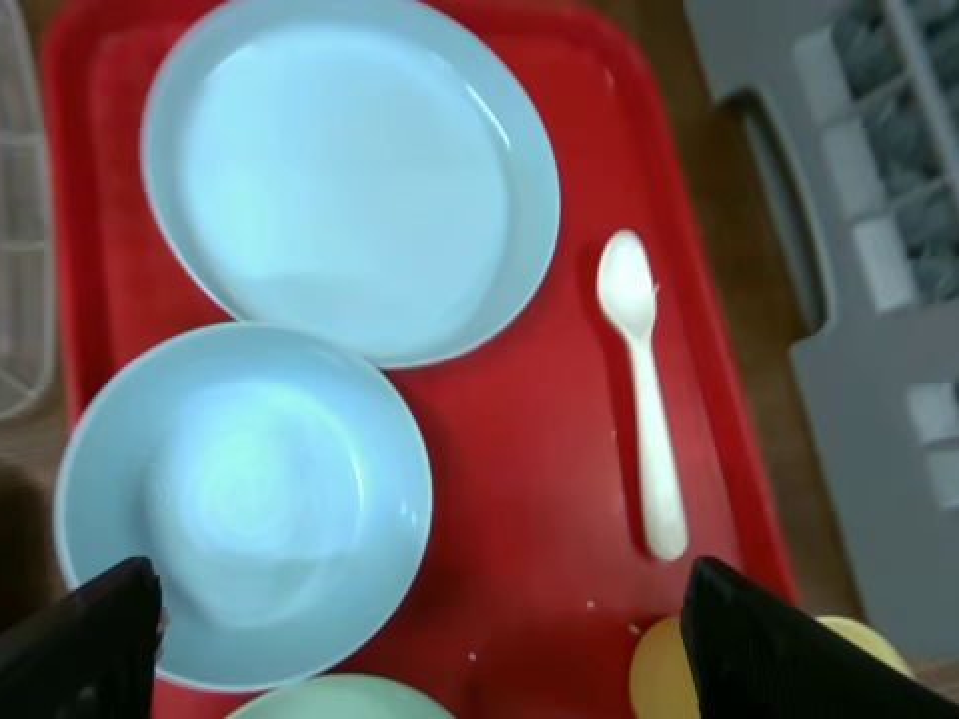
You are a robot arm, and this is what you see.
Along the direction of approach, how far does the red tray located at 540,586 lie ahead of the tips in centimetres? Just the number. 14.0
Which way, and how far, should the hand shift sideways to be centered on the red tray located at 540,586 in centimetres? Just the number. Count right as positive. +4.9
